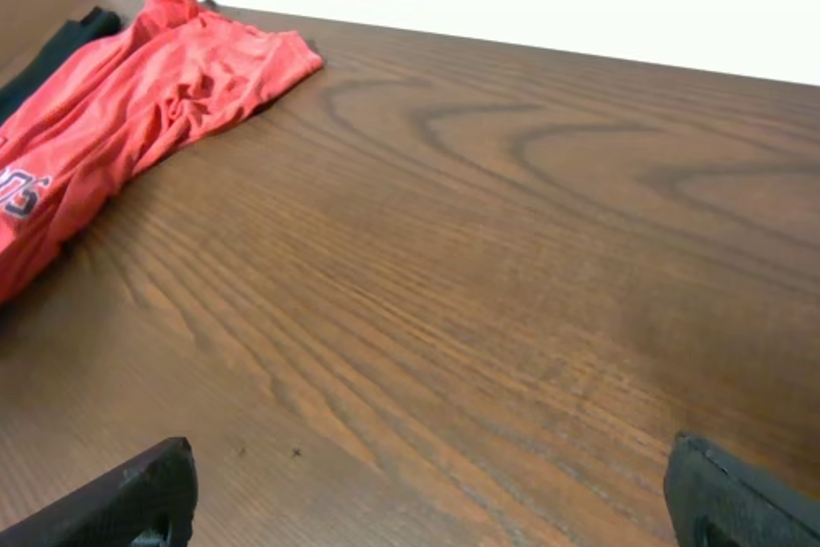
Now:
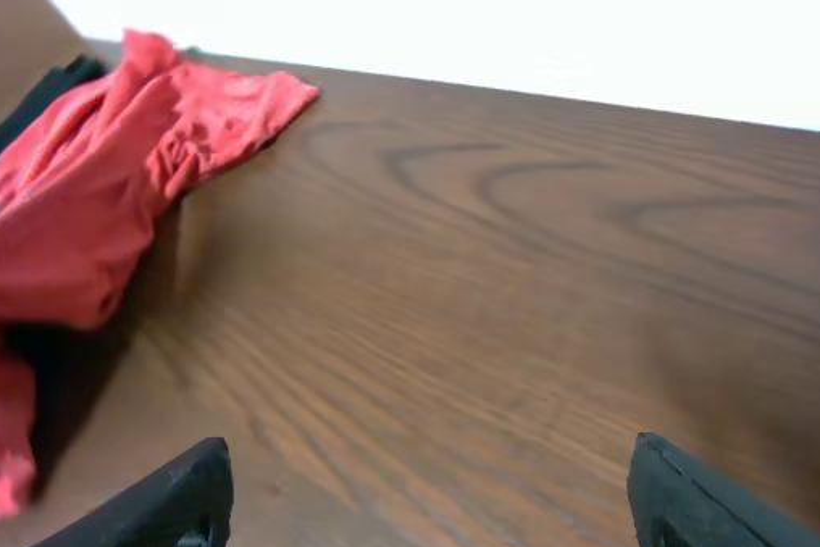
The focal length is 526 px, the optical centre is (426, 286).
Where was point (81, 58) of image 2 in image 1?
[97, 11]
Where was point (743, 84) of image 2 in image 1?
[801, 43]
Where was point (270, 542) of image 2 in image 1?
[294, 506]
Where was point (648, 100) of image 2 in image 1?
[694, 60]
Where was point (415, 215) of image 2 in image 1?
[444, 177]
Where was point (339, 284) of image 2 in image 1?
[364, 247]
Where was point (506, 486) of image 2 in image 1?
[538, 457]
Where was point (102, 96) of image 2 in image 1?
[116, 51]
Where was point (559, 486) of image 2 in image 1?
[594, 458]
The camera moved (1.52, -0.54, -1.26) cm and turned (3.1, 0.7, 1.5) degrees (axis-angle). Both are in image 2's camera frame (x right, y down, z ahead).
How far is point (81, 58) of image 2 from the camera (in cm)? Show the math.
Match in image 1: (97, 11)
Lens distortion: small
Without the rotation = (97, 11) rotated by (-3.1, -0.7, -1.5) degrees = (90, 53)
Shift in x = 90 - 81 = 9 px, too small to triangulate
Estimated depth: about 75.9 cm
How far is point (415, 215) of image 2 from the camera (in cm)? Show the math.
Match in image 1: (444, 177)
Lens distortion: small
Without the rotation = (444, 177) rotated by (-3.1, -0.7, -1.5) degrees = (435, 206)
Shift in x = 435 - 415 = 20 px
Pixels from centre = 435 - 426 = 9 px
Depth = (focal length * move right - pixels from centre * move ahead) / shift = (526 * 1.52 - 9 * (-1.26)) / 20 = (799.52 - (-11.34)) / 20 = 810.86 / 20 = 40.5 cm
